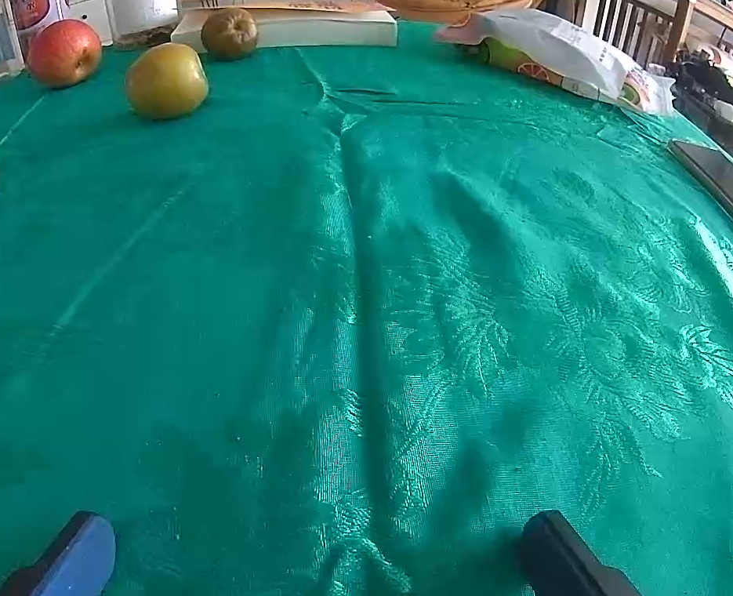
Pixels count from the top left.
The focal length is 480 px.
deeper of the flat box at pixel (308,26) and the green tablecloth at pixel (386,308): flat box
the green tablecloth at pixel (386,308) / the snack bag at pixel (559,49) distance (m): 0.332
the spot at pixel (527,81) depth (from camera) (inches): 14.7
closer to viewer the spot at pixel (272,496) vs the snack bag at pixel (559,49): spot at pixel (272,496)
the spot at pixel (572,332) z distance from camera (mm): 162
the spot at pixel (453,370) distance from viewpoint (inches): 5.7
